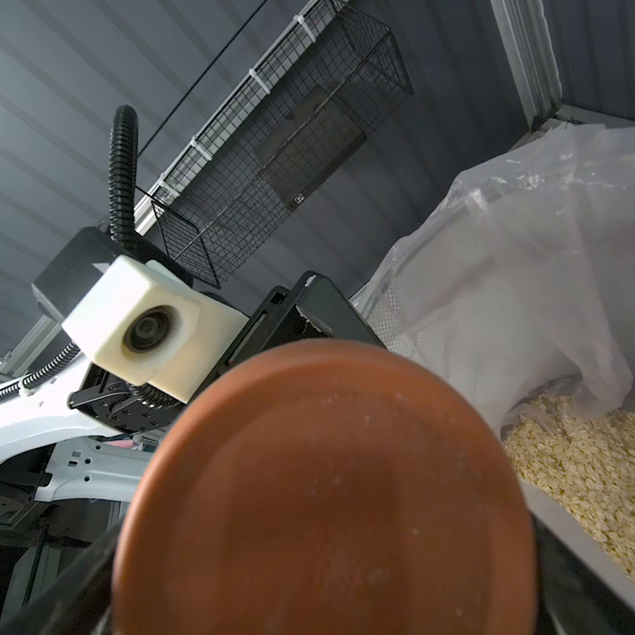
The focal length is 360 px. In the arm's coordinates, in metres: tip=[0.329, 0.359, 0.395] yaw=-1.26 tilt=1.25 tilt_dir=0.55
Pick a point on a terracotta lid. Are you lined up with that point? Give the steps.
Terracotta lid: at (329, 506)
Going straight down, the gripper lands at: (335, 515)
Offset right in the picture ≈ 0.015 m
Offset up in the picture ≈ -0.005 m (measured in the arm's xy plane; from this camera angle, the point appears above the landing spot)
Picture right, in the arm's axes = (cos(yaw), sin(yaw)) = (cos(-1.26), sin(-1.26)) = (0.306, -0.952)
Picture up, in the arm's axes = (-sin(yaw), cos(yaw)) = (0.952, 0.306)
Move = offset right × picture right + offset up × picture up = 0.015 × (0.306, -0.952) + (-0.005) × (0.952, 0.306) = (0.000, -0.016) m
Target = tip + move = (0.329, 0.359) + (0.000, -0.016) = (0.329, 0.343) m
Length of the move = √(0.000² + (-0.016)²) = 0.016 m
Lined up (within 0.02 m)? 0.016 < 0.02, so yes
